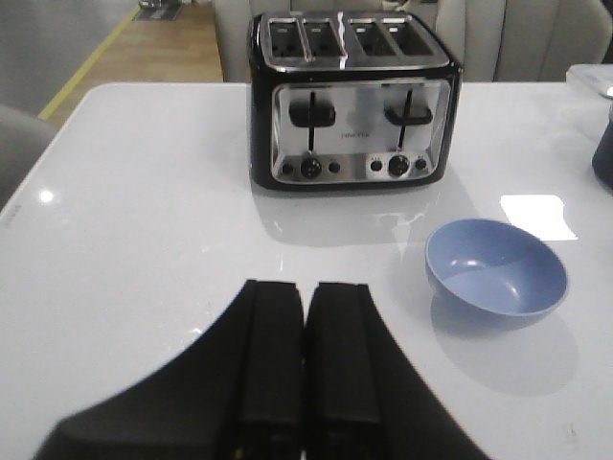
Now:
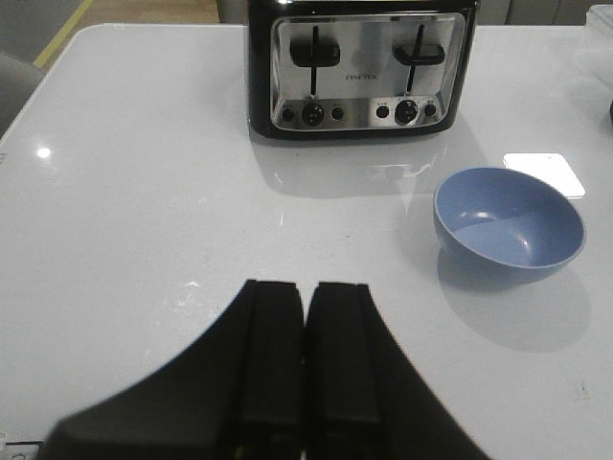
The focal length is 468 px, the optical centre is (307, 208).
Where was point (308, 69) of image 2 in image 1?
[306, 129]
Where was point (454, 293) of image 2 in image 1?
[447, 339]
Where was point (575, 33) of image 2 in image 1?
[557, 90]
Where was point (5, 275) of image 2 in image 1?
[16, 323]
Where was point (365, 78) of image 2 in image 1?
[359, 136]
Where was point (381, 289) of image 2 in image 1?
hidden
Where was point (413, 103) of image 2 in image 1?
[404, 157]
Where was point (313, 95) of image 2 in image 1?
[311, 151]
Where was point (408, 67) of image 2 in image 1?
[399, 127]
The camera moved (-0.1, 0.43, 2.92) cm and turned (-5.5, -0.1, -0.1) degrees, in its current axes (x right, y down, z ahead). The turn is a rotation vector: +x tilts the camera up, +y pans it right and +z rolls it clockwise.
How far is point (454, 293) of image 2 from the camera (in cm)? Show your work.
In image 1: (447, 339)
Lens distortion: small
Without the rotation = (447, 339) rotated by (5.5, 0.1, 0.1) degrees = (445, 292)
Shift in x = 445 - 454 = -9 px, too small to triangulate
Depth ~ 44.2 cm
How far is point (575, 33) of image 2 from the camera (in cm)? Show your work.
In image 1: (557, 90)
Lens distortion: small
Without the rotation = (557, 90) rotated by (5.5, 0.1, 0.1) degrees = (566, 41)
Shift in x = 566 - 575 = -9 px, too small to triangulate
Depth ~ 85.5 cm
